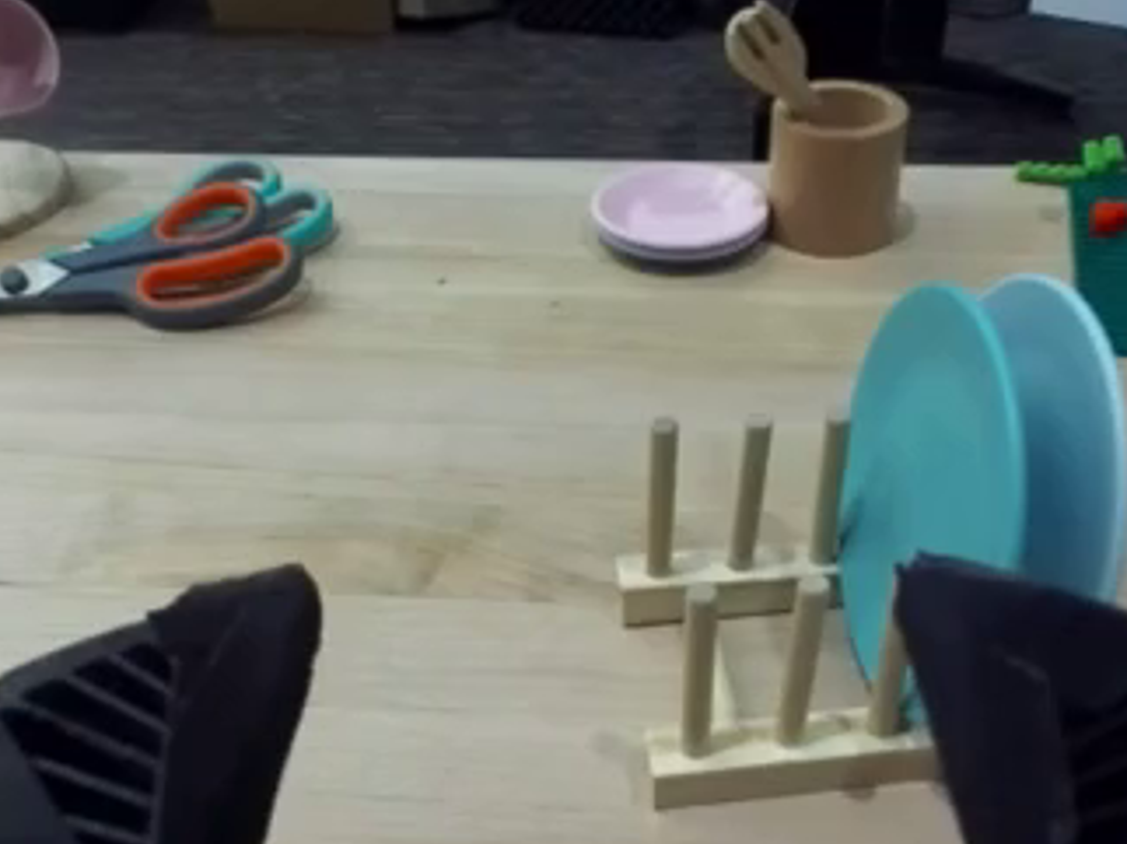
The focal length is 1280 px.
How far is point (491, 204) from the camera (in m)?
0.61
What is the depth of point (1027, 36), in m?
2.65
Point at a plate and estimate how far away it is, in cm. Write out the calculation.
Pixel: (666, 208)
Opposite edges: (593, 208), (764, 208)
Apparent size = 764 − 593 = 171 px
Physical size ≈ 7.7 cm
Depth = focal length × physical size / apparent size = 1280 × 7.7 / 171 = 57.6 cm
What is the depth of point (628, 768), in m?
0.35
